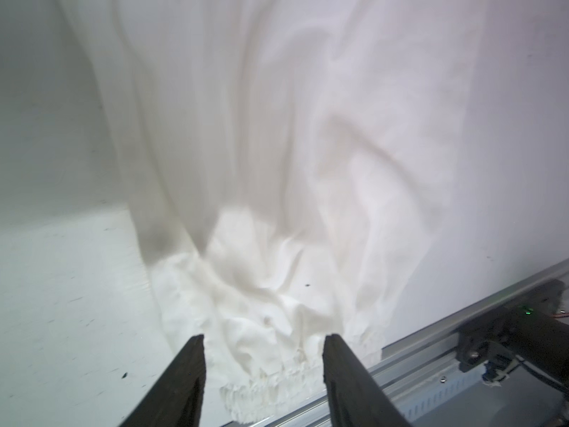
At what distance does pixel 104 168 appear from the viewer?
0.440ft

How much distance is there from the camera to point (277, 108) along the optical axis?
0.512ft

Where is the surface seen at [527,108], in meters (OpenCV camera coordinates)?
(0.254, -0.103, 0.268)

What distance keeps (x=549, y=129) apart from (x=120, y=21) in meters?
0.425

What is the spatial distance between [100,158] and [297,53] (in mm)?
134

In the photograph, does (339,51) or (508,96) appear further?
(508,96)

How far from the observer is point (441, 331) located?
0.317 m

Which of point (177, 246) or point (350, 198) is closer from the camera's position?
point (177, 246)

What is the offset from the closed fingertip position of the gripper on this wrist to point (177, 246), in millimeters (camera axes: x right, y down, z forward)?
(-67, -28, 64)

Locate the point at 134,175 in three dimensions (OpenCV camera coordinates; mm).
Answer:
(-93, -22, 141)

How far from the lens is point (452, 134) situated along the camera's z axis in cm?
23.0

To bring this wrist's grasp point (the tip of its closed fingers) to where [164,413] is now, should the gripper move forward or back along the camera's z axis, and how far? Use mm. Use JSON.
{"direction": "back", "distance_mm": 37}

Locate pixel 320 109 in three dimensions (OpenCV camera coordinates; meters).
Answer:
(0.024, -0.067, 0.166)

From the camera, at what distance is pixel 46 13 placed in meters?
0.108

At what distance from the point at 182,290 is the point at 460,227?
0.289m

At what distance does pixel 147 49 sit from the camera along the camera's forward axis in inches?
4.98

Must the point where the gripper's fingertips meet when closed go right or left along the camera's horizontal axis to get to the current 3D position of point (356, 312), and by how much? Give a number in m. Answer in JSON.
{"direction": "right", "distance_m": 0.075}

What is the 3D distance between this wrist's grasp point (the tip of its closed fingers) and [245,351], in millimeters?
117

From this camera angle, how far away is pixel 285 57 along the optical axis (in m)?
0.149

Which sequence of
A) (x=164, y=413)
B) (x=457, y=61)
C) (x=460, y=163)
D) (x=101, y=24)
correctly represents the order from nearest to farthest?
1. (x=164, y=413)
2. (x=101, y=24)
3. (x=457, y=61)
4. (x=460, y=163)

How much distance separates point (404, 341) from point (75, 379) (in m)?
0.318

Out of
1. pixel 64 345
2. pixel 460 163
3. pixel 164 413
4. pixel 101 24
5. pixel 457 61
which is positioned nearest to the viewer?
pixel 164 413

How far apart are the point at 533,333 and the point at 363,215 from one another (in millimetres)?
340

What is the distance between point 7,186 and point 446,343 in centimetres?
45.2

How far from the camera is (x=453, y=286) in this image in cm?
30.2

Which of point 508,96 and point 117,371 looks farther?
point 508,96

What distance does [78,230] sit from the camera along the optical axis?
0.137 metres
